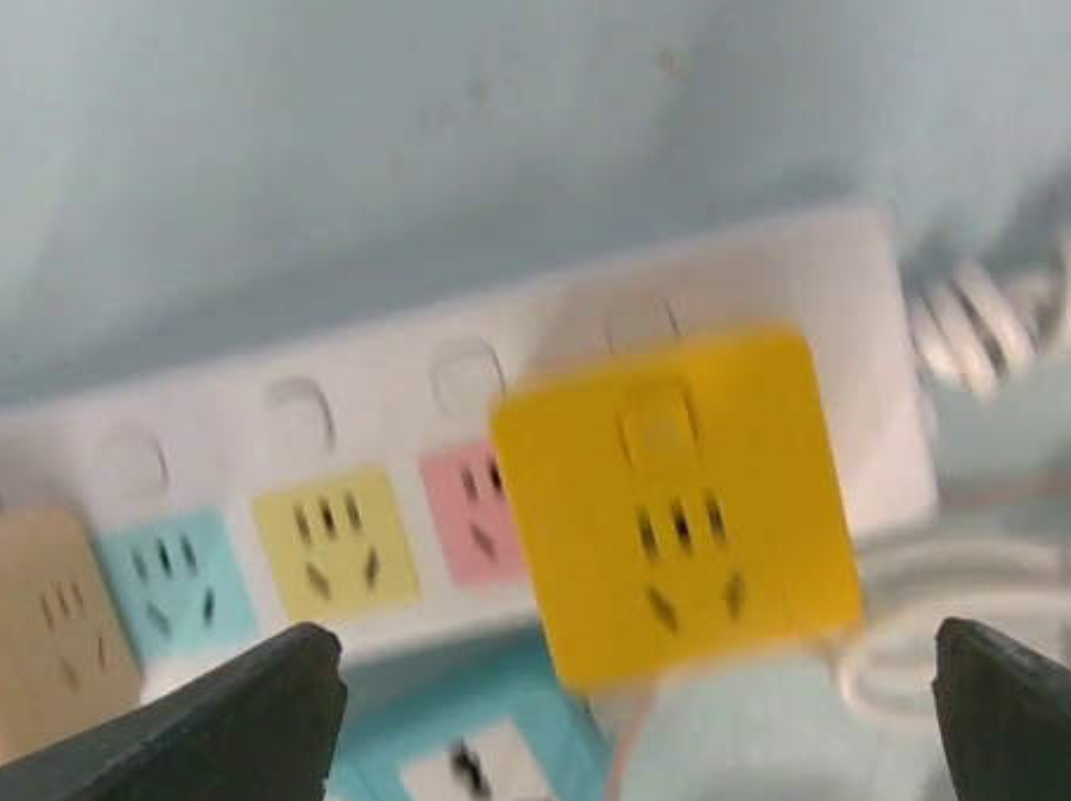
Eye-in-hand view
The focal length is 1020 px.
Q: In a horizontally flipped copy of this photo, which side would the white power strip be on compared with the yellow cube adapter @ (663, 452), right or left?
A: Right.
Q: If a tool sweeps the white power strip rightward in the camera image, does the white power strip get closer to the yellow cube adapter?
A: Yes.
